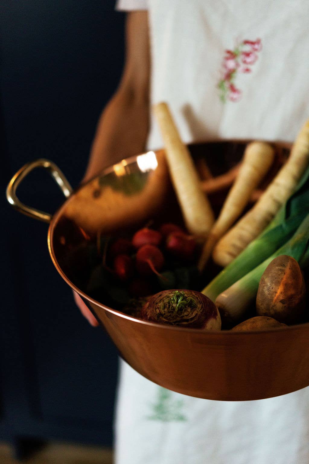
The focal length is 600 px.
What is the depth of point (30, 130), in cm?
116.2
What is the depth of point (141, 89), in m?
0.921
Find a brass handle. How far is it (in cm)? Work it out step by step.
Location: (25, 173)
Opposite edges: (14, 207), (58, 168)
Size in the image = √((58 − 14)² + (207 − 168)²) = 59 px
Real size ≈ 7.5 cm
Depth = focal length × real size / size in the image = 600 × 7.5 / 59 = 76.3 cm
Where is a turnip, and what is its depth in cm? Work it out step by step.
Location: (182, 310)
Opposite edges: (144, 305), (219, 315)
Size in the image = √((219 − 144)² + (315 − 305)²) = 76 px
Real size ≈ 7.7 cm
Depth = focal length × real size / size in the image = 600 × 7.7 / 76 = 60.8 cm
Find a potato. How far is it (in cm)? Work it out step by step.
Location: (258, 323)
Opposite edges: (230, 329), (286, 323)
Size in the image = √((286 − 230)² + (329 − 323)²) = 56 px
Real size ≈ 5.6 cm
Depth = focal length × real size / size in the image = 600 × 5.6 / 56 = 60.0 cm
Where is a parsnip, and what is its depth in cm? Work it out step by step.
Location: (184, 175)
Opposite edges: (159, 103), (204, 235)
Size in the image = √((204 − 159)² + (235 − 103)²) = 139 px
Real size ≈ 19.8 cm
Depth = focal length × real size / size in the image = 600 × 19.8 / 139 = 85.5 cm
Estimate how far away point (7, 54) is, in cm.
110.7
